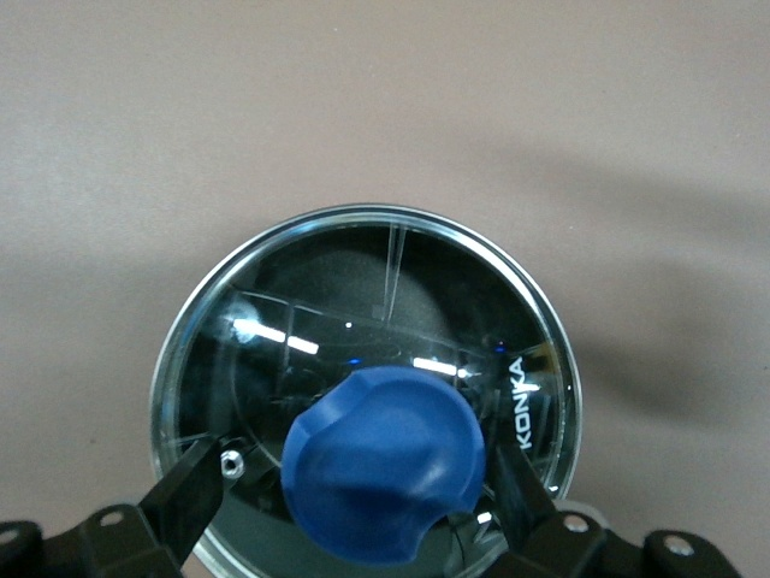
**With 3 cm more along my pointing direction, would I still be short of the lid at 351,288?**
yes

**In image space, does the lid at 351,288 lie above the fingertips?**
Yes.

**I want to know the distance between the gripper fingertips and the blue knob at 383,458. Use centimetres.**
Around 3.3 cm, I'd say.

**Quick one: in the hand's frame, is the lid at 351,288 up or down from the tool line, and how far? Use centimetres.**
It's 6.0 cm up in the gripper's frame.

